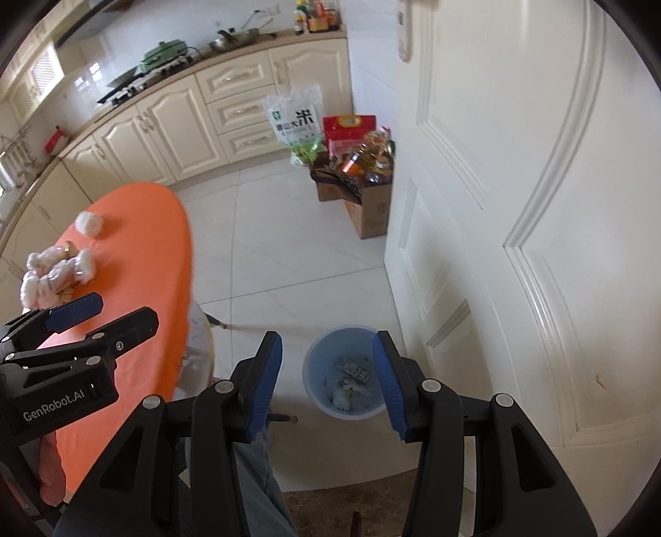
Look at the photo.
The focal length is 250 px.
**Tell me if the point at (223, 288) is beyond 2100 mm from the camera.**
No

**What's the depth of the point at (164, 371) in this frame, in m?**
0.179 m

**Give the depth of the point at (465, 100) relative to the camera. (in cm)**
25.0 cm

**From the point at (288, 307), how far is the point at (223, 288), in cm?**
32.8 cm

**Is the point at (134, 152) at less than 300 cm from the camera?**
Yes

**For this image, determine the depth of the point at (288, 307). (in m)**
1.007 m

